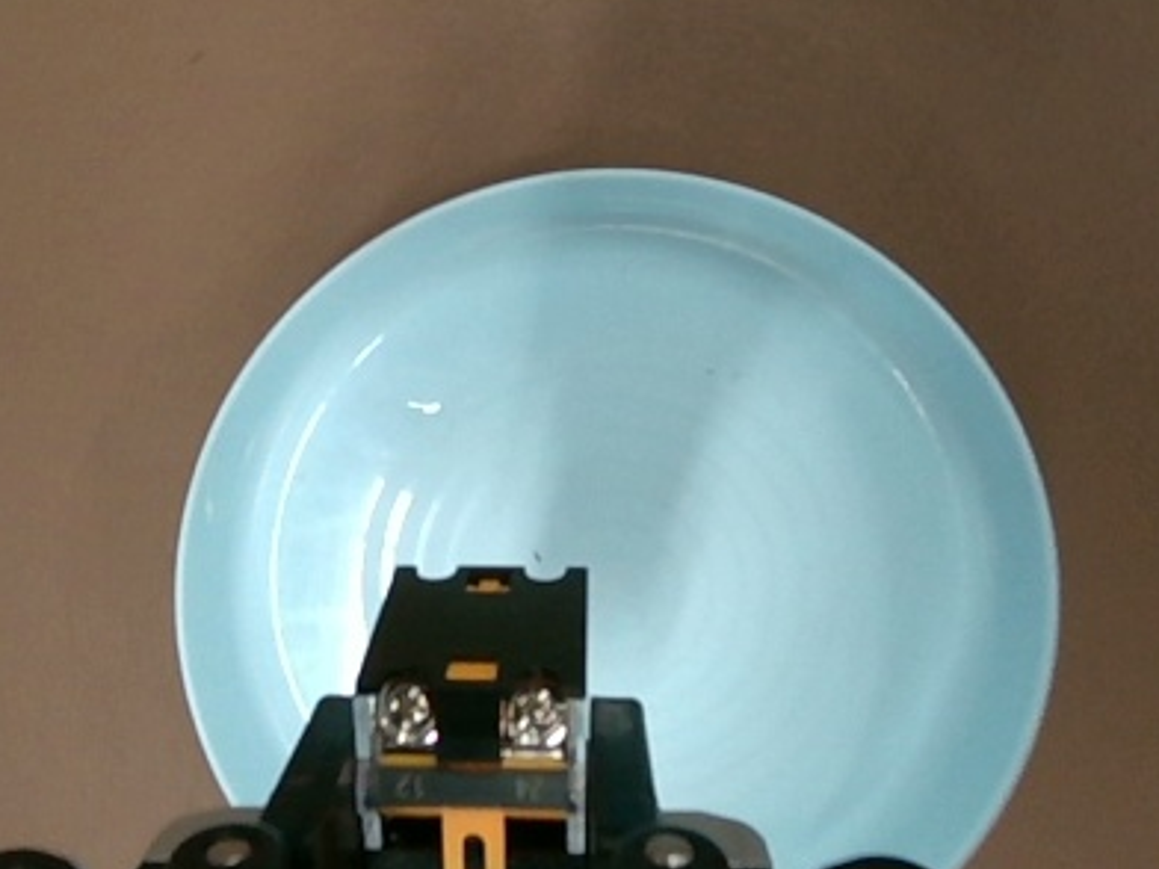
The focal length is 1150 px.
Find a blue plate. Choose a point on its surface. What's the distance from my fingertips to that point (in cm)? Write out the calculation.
Where the fingertips would meet: at (475, 803), depth ≈ 16.4 cm
Blue plate: at (651, 379), depth ≈ 24.8 cm
Ahead = object depth − fingertip depth = 24.8 − 16.4 = 8.4 cm
Right of the fingertips ≈ 3.3 cm
Down from the fingertips ≈ -6.0 cm
Straight-line distance = √(ahead² + right² + down²) = √(8.4² + 3.3² + (-6.0)²) = 10.8 cm
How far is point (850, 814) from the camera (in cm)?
25.6
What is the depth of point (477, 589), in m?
0.157
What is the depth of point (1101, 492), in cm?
25.7
